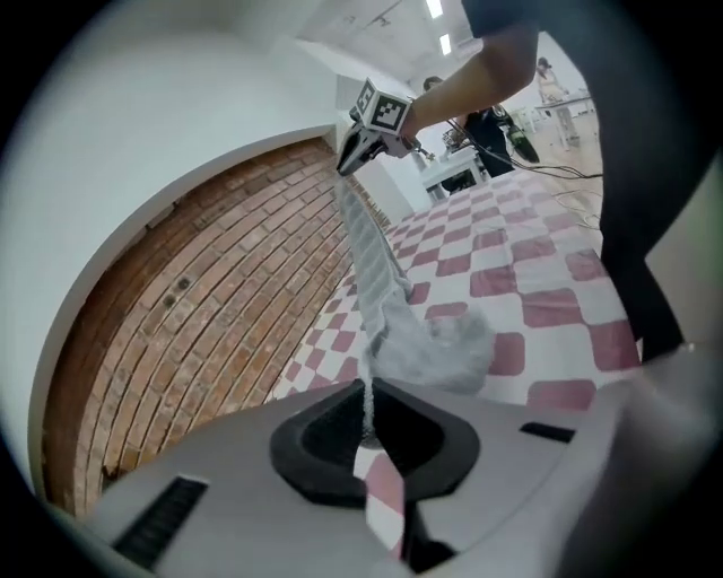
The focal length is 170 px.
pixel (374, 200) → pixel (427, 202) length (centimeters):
44.0
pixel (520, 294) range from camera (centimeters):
21.7
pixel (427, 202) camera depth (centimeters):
118.7
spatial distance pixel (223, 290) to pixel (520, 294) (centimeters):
76.0
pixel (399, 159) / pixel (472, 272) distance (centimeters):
114.5
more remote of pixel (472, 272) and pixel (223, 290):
pixel (223, 290)
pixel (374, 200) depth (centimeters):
107.4
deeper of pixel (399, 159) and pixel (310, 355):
pixel (399, 159)
